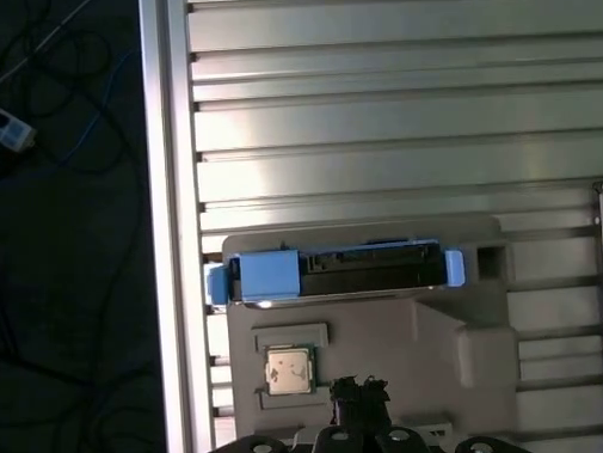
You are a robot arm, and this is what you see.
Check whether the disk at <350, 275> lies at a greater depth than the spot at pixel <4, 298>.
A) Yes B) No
B
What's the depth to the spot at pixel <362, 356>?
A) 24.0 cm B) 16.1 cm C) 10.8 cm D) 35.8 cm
D
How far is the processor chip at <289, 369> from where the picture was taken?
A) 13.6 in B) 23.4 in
A
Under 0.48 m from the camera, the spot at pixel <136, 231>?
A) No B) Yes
A
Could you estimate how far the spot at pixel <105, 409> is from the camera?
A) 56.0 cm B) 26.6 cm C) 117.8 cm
C
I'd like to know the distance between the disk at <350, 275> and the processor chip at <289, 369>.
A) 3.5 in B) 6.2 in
B
